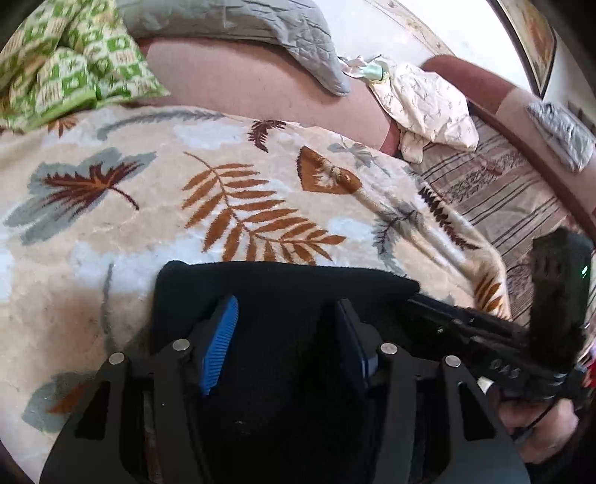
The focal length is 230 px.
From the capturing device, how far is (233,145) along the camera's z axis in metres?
0.28

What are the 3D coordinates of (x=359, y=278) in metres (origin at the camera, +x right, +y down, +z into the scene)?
(0.052, 0.024, 0.155)

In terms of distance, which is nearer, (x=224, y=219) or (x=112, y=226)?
(x=112, y=226)

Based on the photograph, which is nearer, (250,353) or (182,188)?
(250,353)

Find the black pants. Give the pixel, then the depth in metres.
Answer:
(282, 290), 0.136 metres

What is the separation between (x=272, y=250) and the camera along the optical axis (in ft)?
0.58

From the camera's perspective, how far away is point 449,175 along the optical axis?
1.539 feet

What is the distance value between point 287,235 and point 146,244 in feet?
0.37

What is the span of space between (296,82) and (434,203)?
38.9 centimetres

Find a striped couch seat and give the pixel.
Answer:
(502,194)

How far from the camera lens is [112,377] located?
2.00 inches

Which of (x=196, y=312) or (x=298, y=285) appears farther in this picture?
(x=298, y=285)

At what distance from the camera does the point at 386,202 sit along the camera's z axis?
0.33 meters

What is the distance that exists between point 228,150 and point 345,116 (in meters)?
0.36

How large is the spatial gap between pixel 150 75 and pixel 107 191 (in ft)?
0.89

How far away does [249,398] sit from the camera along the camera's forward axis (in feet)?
0.31

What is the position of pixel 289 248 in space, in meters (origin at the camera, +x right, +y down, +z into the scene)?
(0.003, 0.004, 0.186)

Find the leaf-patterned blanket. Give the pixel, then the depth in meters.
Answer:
(209, 201), 0.191 meters

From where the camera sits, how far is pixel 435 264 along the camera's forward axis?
265 mm

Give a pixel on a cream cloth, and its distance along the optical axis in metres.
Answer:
(428, 108), 0.462 metres

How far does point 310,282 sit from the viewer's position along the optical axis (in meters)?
0.14
